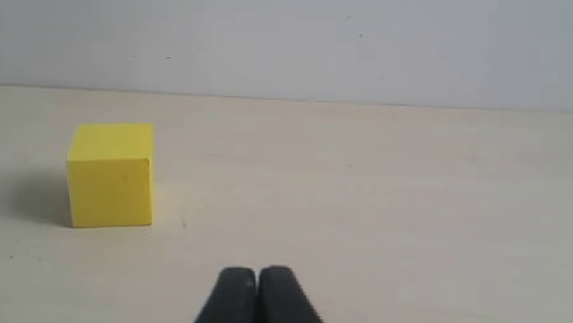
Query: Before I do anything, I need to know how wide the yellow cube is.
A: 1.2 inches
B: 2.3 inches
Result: B
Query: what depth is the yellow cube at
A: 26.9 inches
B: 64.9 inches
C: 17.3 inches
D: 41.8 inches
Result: C
